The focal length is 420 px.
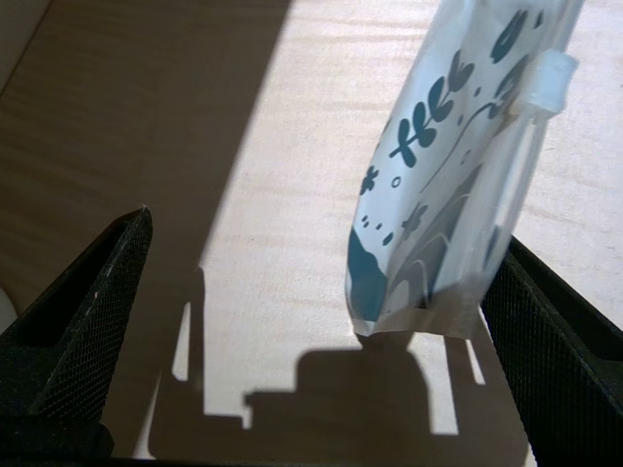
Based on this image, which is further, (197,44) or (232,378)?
(197,44)

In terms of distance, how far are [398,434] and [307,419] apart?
3.3 cm

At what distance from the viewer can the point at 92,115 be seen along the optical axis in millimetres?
210

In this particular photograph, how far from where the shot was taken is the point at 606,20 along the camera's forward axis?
0.656ft

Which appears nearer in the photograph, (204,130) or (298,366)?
(298,366)

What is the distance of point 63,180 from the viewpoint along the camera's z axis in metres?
0.199

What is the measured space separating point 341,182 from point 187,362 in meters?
0.099

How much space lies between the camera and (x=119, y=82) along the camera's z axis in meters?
0.216

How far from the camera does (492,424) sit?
15.0cm

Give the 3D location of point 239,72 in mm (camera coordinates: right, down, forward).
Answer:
(-36, -81, 209)

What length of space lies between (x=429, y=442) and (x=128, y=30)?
24.9 cm

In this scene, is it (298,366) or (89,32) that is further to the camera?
(89,32)

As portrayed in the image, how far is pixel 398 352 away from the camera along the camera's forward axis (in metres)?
0.160

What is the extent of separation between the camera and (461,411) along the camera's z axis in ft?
0.499

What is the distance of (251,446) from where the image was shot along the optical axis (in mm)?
152

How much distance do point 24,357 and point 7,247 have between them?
0.157 m

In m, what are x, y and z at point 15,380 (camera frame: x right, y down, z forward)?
(-0.048, 0.024, 0.063)
